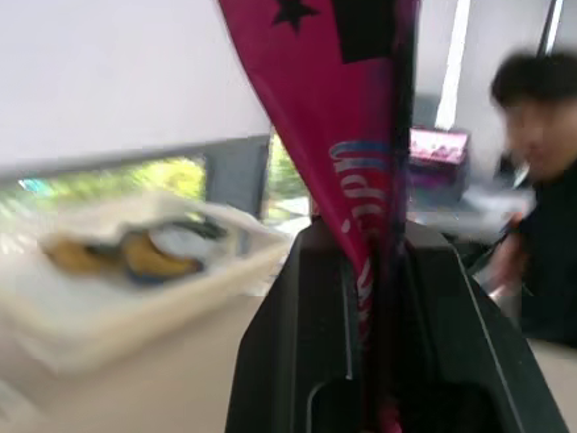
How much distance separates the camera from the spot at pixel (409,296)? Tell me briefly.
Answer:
Roughly 2.7 inches from the viewpoint.
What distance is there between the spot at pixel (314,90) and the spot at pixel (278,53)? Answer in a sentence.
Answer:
It comes to 0.3 inches.
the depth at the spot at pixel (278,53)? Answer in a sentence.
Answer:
It's roughly 2.6 inches from the lens.
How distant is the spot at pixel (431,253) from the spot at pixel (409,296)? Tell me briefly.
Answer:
Looks like 0.3 inches.
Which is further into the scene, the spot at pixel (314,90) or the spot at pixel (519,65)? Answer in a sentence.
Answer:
The spot at pixel (519,65), it's more distant.
